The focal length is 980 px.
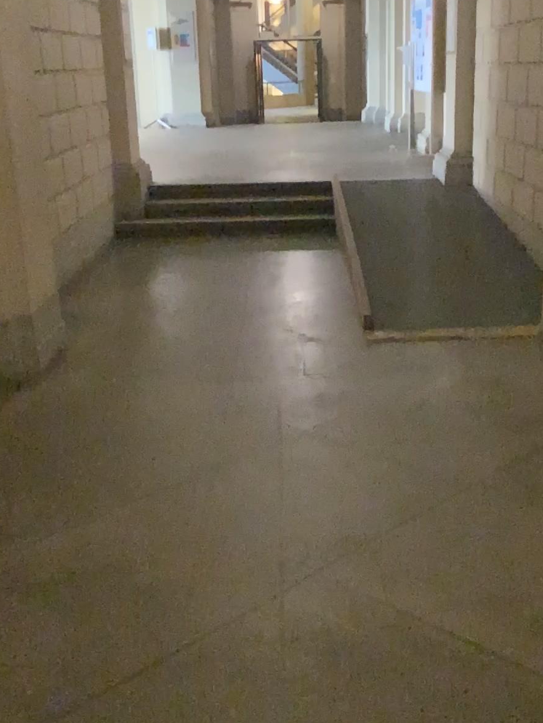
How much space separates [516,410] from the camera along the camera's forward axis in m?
4.21

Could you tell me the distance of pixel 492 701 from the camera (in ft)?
7.68

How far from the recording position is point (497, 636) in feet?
8.52

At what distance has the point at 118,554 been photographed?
3122mm

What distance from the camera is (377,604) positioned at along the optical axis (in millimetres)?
2778

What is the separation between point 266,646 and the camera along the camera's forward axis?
260 cm

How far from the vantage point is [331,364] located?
4.91 m

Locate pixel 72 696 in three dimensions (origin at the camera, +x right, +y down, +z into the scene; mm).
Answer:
(-482, 816, 2428)

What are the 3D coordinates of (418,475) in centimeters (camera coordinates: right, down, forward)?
(55, 42, 361)

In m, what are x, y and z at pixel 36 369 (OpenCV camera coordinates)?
(-1.18, 0.04, 4.95)

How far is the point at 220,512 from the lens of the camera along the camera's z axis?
338cm

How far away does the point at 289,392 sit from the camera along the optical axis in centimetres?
453

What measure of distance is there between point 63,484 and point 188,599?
3.23 ft
